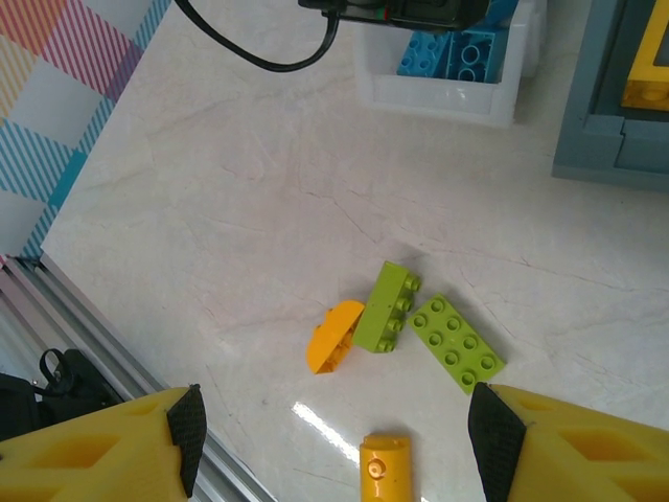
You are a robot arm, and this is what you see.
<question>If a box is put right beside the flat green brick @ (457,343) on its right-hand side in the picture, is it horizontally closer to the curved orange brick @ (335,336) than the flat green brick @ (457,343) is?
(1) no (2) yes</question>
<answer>1</answer>
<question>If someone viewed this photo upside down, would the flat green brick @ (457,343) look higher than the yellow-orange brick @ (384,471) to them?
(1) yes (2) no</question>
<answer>2</answer>
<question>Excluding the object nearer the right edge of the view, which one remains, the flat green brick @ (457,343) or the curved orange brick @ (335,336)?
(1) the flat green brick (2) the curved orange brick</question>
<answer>2</answer>
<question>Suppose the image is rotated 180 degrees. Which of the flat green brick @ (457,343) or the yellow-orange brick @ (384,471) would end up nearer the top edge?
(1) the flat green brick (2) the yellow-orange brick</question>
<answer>2</answer>
